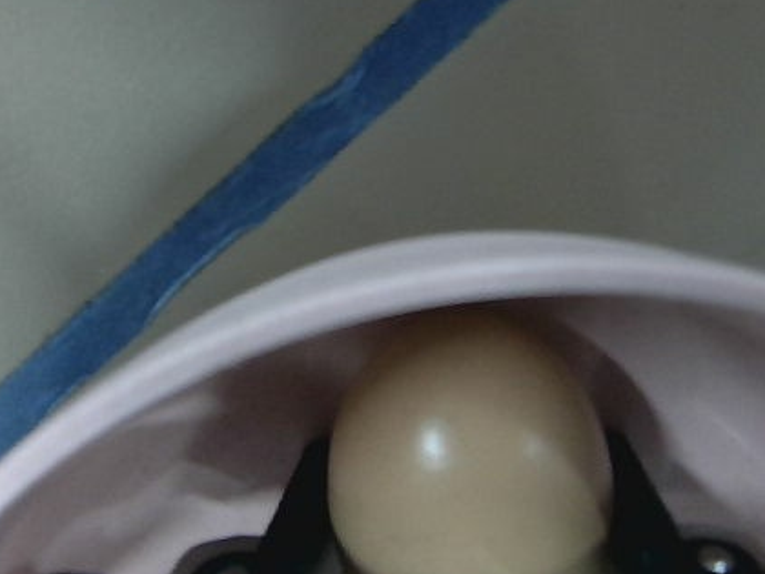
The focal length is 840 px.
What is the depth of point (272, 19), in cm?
13.5
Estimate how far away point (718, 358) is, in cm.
15.3
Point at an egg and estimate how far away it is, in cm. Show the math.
Pixel: (470, 463)
Edge pixels: (330, 463), (607, 463)
Size in the image = 607 - 330 = 277 px
Actual size ~ 4.2 cm
Depth = focal length * actual size / size in the image = 840 * 4.2 / 277 = 12.7 cm
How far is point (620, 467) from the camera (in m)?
0.140
